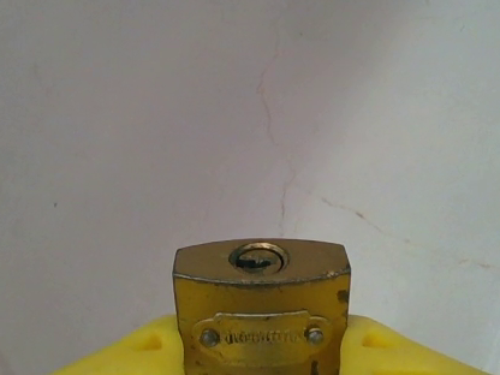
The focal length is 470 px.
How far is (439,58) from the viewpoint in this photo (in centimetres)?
23.3

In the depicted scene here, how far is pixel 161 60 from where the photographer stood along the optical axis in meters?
0.233

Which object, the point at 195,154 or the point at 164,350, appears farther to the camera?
the point at 195,154

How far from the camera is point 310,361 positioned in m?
0.084

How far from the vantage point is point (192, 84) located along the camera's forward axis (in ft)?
0.753

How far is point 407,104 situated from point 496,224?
68 millimetres

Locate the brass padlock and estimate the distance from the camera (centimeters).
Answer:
(261, 306), 8.0 centimeters

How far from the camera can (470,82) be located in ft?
0.753

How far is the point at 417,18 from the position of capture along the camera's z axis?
24.0 centimetres

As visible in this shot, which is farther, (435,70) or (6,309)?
(435,70)

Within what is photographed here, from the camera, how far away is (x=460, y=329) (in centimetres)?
19.8

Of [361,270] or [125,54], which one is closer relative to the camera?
[361,270]

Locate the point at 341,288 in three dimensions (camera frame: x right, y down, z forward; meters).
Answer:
(0.016, 0.018, 0.082)

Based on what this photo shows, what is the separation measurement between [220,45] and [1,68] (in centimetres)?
10.9

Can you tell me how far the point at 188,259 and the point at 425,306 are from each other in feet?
0.485

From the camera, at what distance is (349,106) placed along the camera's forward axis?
0.742 ft

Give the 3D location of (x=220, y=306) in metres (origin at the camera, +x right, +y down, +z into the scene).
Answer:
(-0.005, 0.020, 0.080)

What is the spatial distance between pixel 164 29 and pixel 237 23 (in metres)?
0.037
